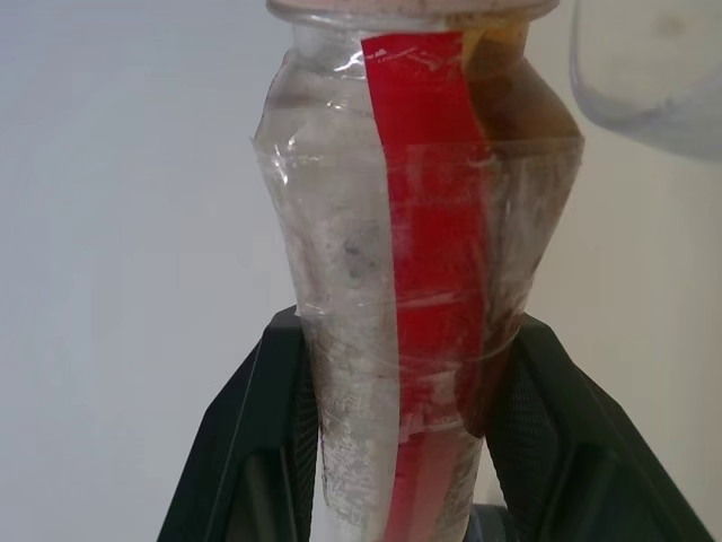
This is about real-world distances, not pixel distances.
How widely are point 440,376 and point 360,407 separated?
0.047 feet

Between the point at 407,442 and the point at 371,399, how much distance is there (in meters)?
0.01

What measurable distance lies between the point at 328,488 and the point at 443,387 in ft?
0.13

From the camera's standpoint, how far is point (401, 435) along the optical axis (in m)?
0.07

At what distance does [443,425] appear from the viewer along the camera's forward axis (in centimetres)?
7.3

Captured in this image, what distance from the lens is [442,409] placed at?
71mm

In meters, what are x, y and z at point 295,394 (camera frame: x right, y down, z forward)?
(-0.009, 0.017, 0.063)

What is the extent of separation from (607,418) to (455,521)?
0.04m

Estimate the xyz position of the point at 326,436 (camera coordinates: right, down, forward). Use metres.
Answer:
(-0.006, 0.030, 0.080)

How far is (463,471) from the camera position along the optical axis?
0.08 metres

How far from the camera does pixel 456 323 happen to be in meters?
0.06

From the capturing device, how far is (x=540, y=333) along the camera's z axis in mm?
71

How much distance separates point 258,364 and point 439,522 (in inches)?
2.05

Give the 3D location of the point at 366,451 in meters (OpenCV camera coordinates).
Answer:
(0.001, 0.031, 0.077)

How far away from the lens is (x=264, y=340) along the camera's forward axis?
0.07 meters

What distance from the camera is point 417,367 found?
0.07 meters

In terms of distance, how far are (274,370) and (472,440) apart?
3.8 cm

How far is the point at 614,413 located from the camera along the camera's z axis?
63mm
